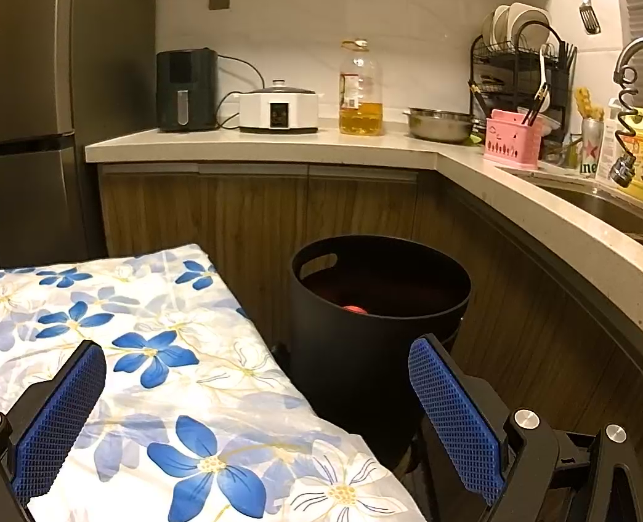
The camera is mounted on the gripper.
The camera sees the trash bin @ [376, 340] at a depth of 36 centimetres.
The segment joining the trash bin @ [376, 340] and the wooden cabinet fronts @ [262, 216] has a length of 70 centimetres.
The camera sees pixel [16, 508] at a depth of 4 centimetres.
The distance from pixel [510, 82] to the kitchen counter @ [262, 149] is 112 centimetres.
In the real scene, pixel [188, 234] and pixel [102, 21] are separated by 74 centimetres, point to point.
